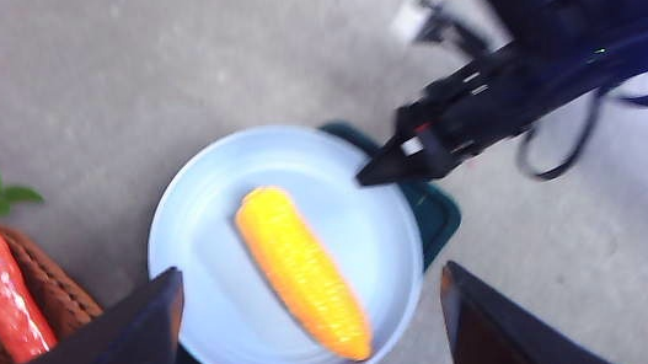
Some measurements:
(1) What is the length of the corn at (301, 272) at its widest or tallest, whichever is longer, in inches? Format: JSON
Solution: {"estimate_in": 5.9}
(2) What's the corn at (301, 272)'s width, in inches? Format: JSON
Solution: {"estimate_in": 2.0}
(3) Looking at this photo, what's the depth of the plate at (208, 256), in inches? Format: JSON
Solution: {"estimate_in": 18.2}
(4) What's the z-distance of the corn at (301, 272) from the camera, in inches? Format: JSON
Solution: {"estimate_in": 16.4}
